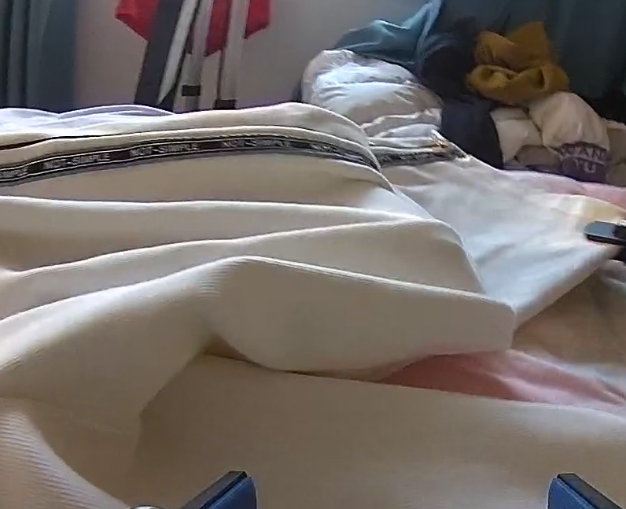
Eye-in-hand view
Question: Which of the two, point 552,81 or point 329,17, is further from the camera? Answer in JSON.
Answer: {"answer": "point 329,17"}

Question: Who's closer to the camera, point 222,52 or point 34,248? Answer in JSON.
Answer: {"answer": "point 34,248"}

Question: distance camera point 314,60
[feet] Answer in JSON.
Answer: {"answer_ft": 4}

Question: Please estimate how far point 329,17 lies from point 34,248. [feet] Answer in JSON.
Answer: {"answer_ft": 5}

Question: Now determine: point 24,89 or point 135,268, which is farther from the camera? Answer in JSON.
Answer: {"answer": "point 24,89"}

